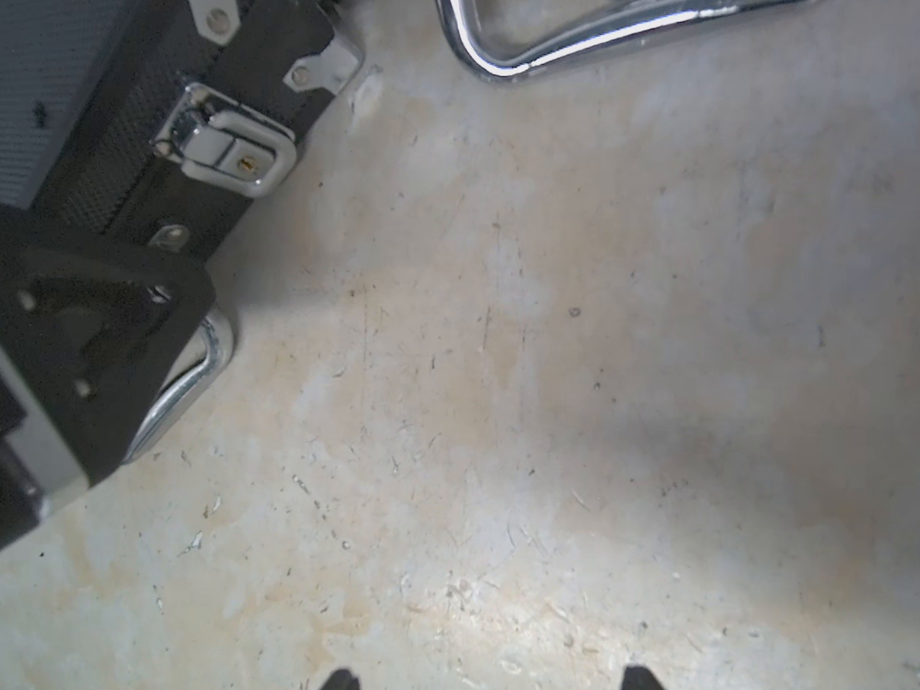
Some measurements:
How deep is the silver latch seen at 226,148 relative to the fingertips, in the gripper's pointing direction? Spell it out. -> four inches
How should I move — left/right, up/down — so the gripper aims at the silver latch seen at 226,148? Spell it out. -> left by three inches, then up by three inches
